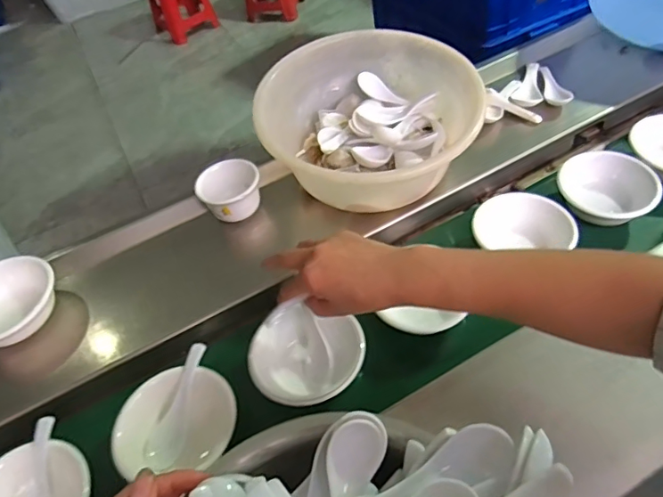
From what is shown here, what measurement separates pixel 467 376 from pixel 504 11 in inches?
39.75

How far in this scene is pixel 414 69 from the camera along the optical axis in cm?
67.3

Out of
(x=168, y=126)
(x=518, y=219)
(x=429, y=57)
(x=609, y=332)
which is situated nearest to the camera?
(x=609, y=332)

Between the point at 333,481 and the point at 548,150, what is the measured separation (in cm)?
53.2

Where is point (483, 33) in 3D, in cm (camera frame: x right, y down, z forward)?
(37.0, -52.3, 120.4)

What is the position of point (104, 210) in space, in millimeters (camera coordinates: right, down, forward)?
(-914, -153, 2051)

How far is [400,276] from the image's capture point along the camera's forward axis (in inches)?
15.68

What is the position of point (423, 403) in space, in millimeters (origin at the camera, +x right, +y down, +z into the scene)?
(94, 157, 503)

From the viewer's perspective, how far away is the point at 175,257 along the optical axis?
0.63m

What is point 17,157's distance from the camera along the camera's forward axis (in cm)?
228.8

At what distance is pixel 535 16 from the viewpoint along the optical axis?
1.19 metres

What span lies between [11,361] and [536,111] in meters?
0.72

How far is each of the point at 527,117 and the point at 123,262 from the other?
56.4cm

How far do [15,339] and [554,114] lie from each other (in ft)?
2.39

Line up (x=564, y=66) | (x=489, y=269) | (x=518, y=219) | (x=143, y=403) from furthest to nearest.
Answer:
(x=564, y=66) > (x=518, y=219) > (x=143, y=403) > (x=489, y=269)

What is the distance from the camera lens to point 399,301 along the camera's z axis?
0.40 meters

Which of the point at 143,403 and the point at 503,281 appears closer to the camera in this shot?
the point at 503,281

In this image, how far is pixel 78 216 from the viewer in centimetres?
204.0

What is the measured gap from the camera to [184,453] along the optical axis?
0.47 metres

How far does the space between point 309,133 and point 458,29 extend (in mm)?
777

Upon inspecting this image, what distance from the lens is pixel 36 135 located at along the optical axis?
2404 millimetres

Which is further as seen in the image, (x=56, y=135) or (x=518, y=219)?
(x=56, y=135)
